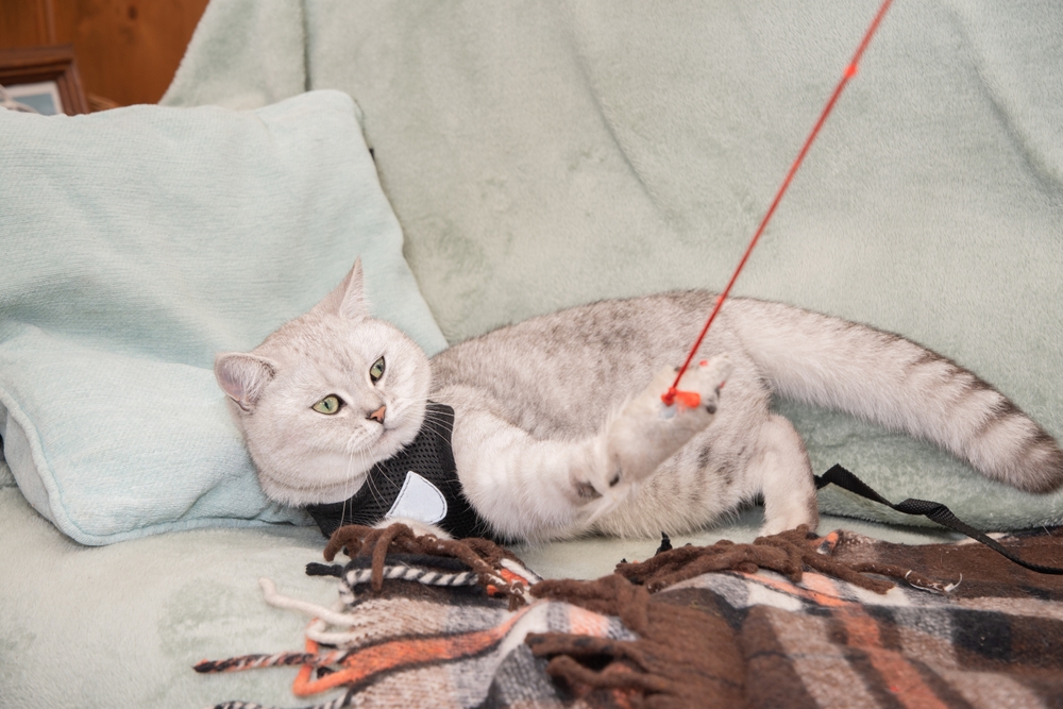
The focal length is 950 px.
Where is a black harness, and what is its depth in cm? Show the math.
Position in the image: (410, 487)
Endpoints: (319, 525), (455, 468)
Span in pixels = √((455 − 319)² + (525 − 468)²) = 147 px
Actual span ≈ 9.6 cm
Distance from the camera = focal length × actual span ÷ span in pixels = 950 × 9.6 ÷ 147 = 62.0 cm
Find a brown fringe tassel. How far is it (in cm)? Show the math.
Position in the image: (426, 545)
Endpoints: (331, 537), (522, 584)
Span in pixels = √((522 − 331)² + (584 − 537)²) = 197 px
Actual span ≈ 10.5 cm
Distance from the camera = focal length × actual span ÷ span in pixels = 950 × 10.5 ÷ 197 = 50.6 cm
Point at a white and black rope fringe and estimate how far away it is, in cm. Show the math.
Position in the image: (411, 576)
Endpoints: (343, 575), (478, 577)
Span in pixels = √((478 − 343)² + (577 − 575)²) = 135 px
Actual span ≈ 6.9 cm
Distance from the camera = focal length × actual span ÷ span in pixels = 950 × 6.9 ÷ 135 = 48.6 cm
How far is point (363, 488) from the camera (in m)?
0.622
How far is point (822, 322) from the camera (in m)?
0.649
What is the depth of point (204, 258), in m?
0.693
